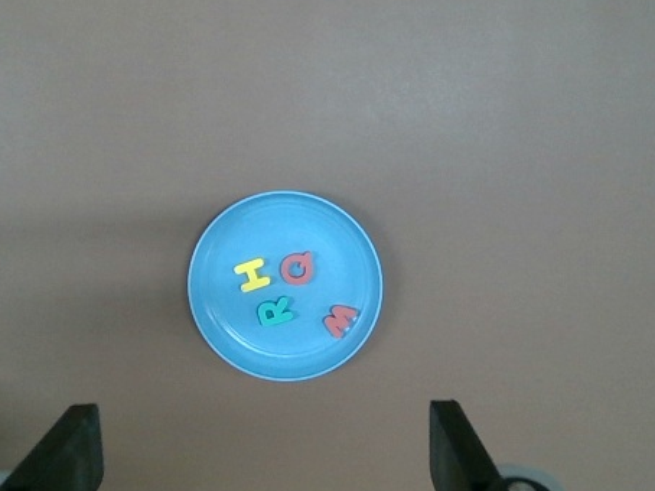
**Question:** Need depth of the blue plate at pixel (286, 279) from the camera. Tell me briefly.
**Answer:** The estimated depth of the blue plate at pixel (286, 279) from the camera is 58.0cm.

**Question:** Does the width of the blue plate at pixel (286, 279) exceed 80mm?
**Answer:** yes

